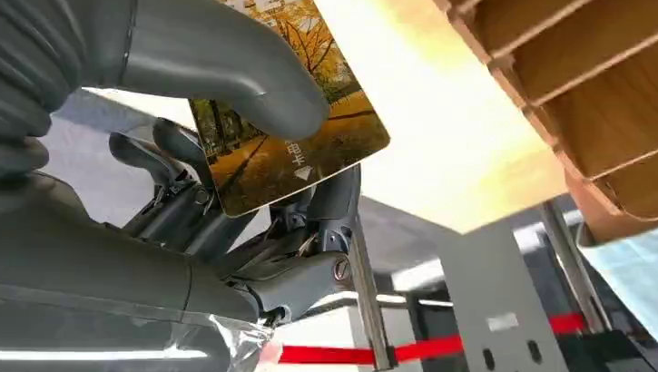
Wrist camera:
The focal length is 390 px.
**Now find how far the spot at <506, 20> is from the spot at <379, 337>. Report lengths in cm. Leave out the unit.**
130.4

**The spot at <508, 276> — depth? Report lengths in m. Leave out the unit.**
0.988

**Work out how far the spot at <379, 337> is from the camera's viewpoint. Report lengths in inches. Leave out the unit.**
51.6

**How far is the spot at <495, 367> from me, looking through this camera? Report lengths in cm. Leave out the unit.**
89.8

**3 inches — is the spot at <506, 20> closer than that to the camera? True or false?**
false

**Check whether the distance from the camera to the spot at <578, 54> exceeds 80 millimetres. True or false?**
true

